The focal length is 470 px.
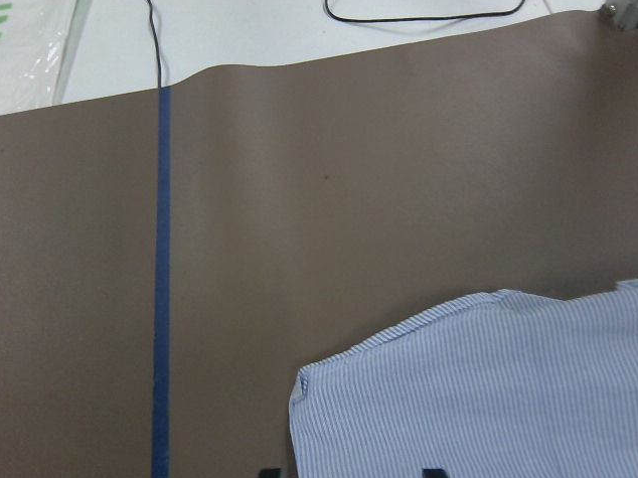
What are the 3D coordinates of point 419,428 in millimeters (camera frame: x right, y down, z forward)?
(56, 105, 260)

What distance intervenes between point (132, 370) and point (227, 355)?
0.060m

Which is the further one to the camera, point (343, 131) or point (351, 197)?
point (343, 131)

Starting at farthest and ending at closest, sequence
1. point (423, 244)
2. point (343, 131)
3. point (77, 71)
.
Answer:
point (77, 71) → point (343, 131) → point (423, 244)

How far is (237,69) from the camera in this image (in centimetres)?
38.6

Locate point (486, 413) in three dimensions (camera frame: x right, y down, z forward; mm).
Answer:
(93, 97, 260)

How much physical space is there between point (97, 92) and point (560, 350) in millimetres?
532

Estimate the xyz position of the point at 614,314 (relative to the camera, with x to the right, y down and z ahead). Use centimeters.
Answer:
(17.4, 4.5, 27.5)

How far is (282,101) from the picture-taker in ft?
1.218

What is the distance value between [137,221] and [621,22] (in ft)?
1.306

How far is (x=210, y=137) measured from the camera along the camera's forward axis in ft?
1.188

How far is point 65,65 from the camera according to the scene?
561 millimetres

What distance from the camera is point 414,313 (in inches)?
11.40

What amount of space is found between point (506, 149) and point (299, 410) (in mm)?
228

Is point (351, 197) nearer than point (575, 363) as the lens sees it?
No

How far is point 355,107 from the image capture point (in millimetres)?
363

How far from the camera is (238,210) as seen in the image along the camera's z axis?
33.2 centimetres

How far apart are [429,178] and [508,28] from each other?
16.1 centimetres

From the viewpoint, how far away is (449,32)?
0.533 m

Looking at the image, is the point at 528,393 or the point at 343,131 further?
the point at 343,131

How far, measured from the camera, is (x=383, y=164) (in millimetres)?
338

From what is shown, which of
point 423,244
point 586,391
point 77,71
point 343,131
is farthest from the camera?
point 77,71

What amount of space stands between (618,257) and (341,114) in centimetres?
21.3
